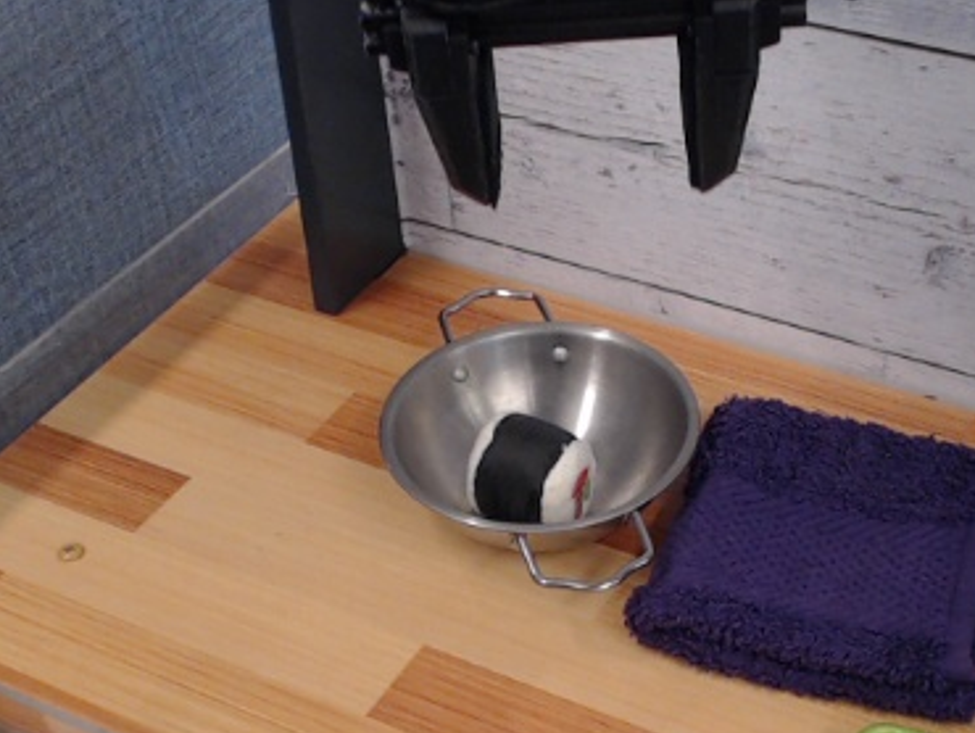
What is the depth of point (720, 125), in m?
0.38
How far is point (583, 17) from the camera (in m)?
0.36
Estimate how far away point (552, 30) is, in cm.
36.6
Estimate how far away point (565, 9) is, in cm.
36.2
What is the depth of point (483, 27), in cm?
36.5
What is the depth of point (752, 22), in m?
0.35
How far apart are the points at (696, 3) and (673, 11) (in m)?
0.007
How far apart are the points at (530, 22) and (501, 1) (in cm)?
0.8
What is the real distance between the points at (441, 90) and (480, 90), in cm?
1.5
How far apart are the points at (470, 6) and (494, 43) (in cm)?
1.0
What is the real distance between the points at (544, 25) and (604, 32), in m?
0.01
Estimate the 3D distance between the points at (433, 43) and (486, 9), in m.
0.01
